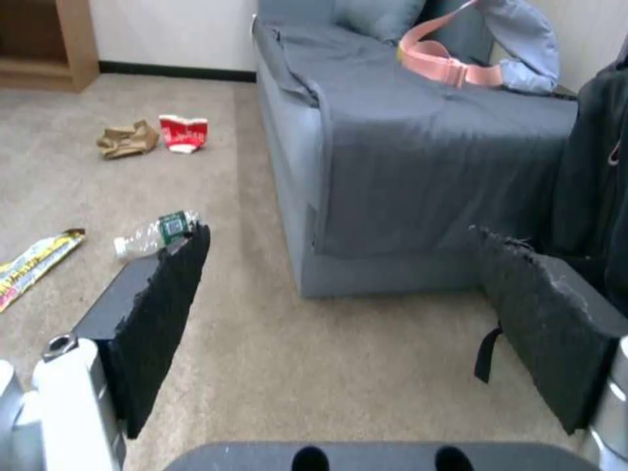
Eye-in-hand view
**Question:** Give the true size of the red-and-white carton seen at [183, 133] along its longest axis. Measure in millimeters. No need to be exact. Format: JSON
**Answer:** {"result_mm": 155}

**Question:** Quick check: how far is the bottle seen at [157, 232] from the red-and-white carton seen at [183, 133]? Measure in millimeters. No need to be exact. Format: JSON
**Answer:** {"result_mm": 497}

**Question:** Could you estimate how far the bottle seen at [157, 232] is from the camera? Measure in millimeters. No need to be exact. Format: JSON
**Answer:** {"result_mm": 712}

**Question:** Please tell me the depth of the red-and-white carton seen at [183, 133] as seen from the camera. Measure in millimeters. No need to be exact. Format: JSON
**Answer:** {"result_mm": 1117}

